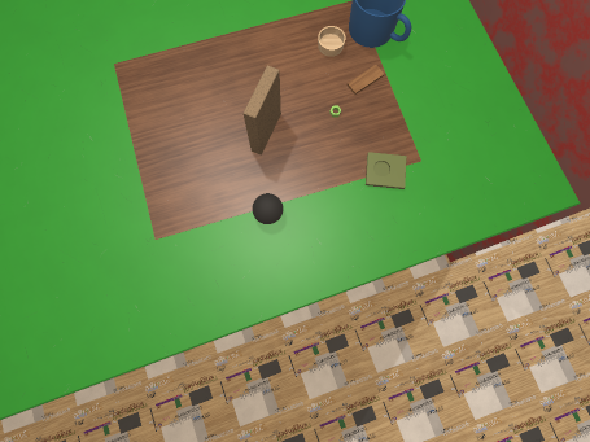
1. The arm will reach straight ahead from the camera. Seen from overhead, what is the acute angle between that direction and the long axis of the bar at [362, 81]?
51°
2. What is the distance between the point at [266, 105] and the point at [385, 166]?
219 millimetres
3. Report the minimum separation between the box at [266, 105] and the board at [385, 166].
154 millimetres
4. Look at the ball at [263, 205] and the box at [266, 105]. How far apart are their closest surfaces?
72 millimetres
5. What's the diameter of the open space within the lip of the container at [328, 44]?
41 millimetres
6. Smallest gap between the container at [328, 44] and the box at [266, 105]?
131 millimetres
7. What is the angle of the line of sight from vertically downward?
13°
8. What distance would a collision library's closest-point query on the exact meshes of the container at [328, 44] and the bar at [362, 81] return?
54 millimetres
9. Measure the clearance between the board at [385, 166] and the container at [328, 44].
183 millimetres
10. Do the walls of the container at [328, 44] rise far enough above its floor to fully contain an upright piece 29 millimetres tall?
No
